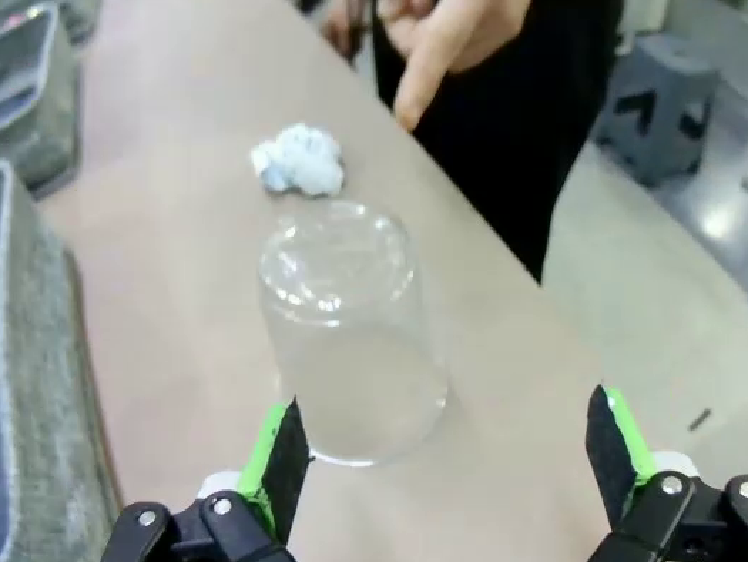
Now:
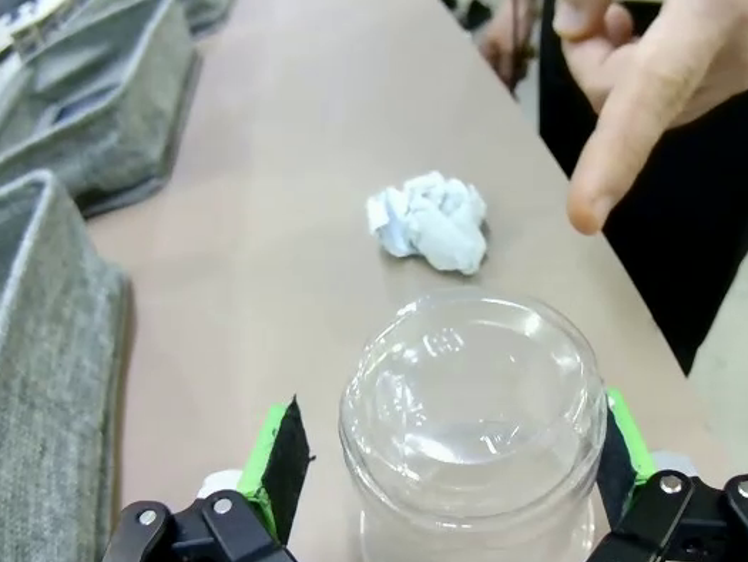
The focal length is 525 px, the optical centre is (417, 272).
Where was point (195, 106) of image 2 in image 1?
[87, 107]
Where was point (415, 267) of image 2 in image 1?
[293, 197]
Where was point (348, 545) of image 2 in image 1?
[282, 383]
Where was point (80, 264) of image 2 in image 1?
[38, 230]
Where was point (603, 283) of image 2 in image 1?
[432, 186]
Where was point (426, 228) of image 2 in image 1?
[299, 165]
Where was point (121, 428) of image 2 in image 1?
[89, 353]
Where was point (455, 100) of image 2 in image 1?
[305, 74]
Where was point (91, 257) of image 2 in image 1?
[45, 224]
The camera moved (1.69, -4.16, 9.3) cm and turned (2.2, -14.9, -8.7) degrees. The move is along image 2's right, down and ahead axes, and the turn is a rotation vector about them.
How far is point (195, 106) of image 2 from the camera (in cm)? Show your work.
In image 1: (87, 107)
Lens distortion: too large to triangulate
Estimated depth ~ 44.9 cm
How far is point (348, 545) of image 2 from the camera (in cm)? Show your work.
In image 1: (282, 383)
Lens distortion: too large to triangulate
Estimated depth ~ 18.0 cm
